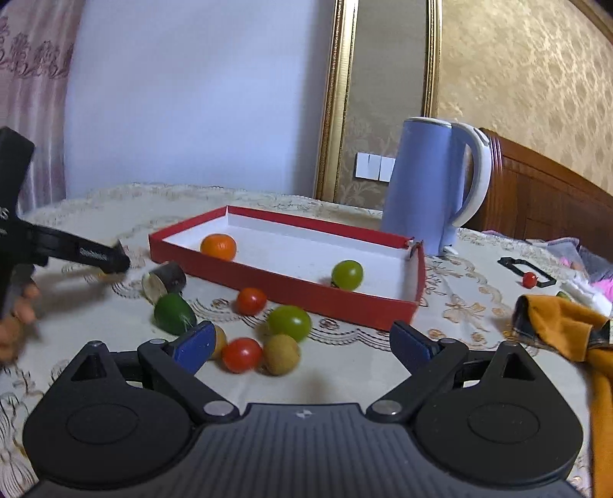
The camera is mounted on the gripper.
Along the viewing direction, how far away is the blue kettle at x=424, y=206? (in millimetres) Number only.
437
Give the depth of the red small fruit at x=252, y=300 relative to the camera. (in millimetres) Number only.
250
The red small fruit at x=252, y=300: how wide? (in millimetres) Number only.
27
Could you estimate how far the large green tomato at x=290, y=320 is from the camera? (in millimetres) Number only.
213
